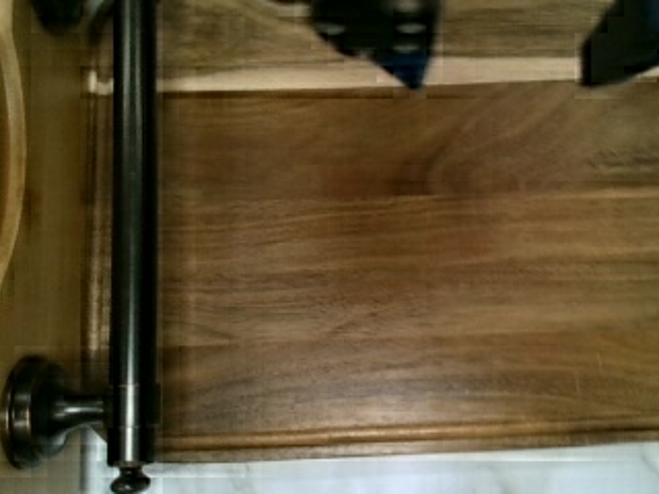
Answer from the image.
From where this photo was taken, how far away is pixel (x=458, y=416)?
36.1 centimetres.

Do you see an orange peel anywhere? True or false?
False.

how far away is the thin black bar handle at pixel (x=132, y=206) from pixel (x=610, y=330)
27.4 centimetres.

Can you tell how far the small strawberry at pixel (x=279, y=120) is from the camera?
I don't see any small strawberry in this image.

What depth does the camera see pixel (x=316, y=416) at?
36.5 centimetres.

